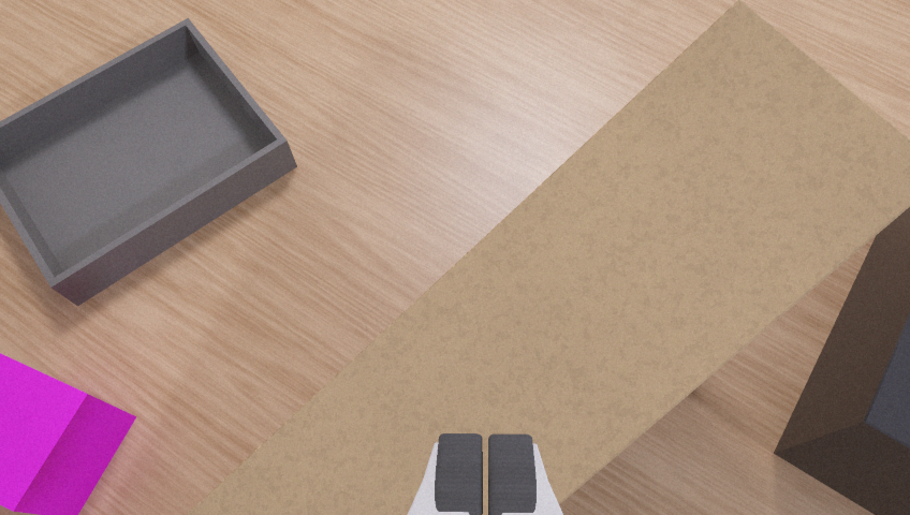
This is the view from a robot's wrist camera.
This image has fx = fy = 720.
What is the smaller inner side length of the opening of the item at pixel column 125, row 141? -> 0.07 meters
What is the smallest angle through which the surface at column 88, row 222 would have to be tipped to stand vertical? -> 90 degrees
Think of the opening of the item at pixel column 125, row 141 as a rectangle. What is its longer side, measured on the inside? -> 0.09 meters
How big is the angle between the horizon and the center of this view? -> 67 degrees
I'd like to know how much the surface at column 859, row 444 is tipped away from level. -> 90 degrees
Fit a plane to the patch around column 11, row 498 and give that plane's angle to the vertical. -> 90 degrees
